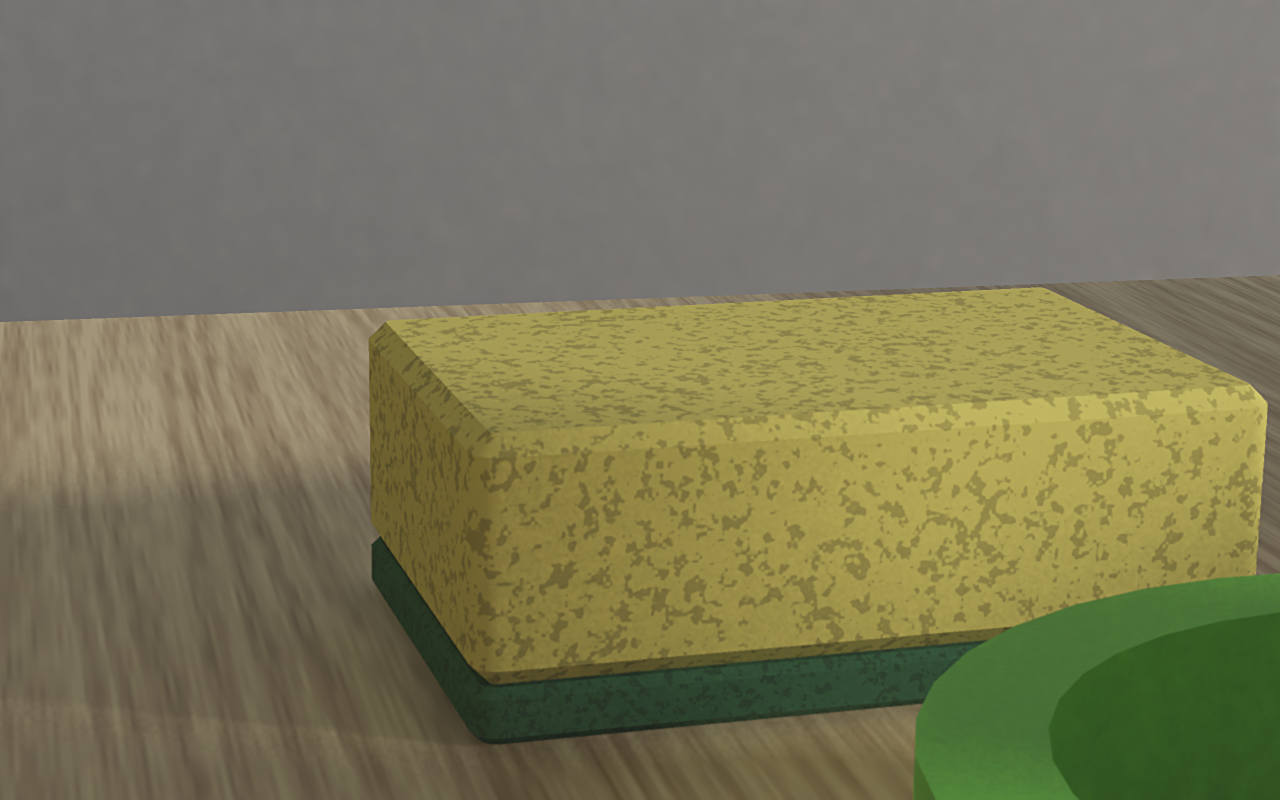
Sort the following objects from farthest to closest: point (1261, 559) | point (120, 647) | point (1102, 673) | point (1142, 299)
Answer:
point (1142, 299)
point (1261, 559)
point (120, 647)
point (1102, 673)

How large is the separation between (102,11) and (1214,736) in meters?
3.208

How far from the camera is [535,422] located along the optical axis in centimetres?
26.5

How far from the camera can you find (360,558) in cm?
32.7

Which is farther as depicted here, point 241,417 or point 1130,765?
point 241,417

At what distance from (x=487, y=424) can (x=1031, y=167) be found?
280.0cm

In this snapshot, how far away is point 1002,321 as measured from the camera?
313 millimetres

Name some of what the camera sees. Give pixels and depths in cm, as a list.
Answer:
- sponge (781, 497): 26.9 cm

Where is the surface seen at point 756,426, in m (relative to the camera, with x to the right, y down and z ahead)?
(0.012, 0.003, 0.268)

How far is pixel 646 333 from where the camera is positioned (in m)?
0.304

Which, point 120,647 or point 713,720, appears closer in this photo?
point 713,720

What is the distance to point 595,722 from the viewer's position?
269mm

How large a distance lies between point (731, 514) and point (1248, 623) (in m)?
0.056

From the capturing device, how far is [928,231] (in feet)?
10.064

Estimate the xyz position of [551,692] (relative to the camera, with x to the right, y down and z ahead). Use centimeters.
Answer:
(-0.9, 2.9, 26.7)

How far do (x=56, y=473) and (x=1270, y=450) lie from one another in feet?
0.553

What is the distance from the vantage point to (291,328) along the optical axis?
0.449 metres

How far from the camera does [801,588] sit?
27.2 centimetres
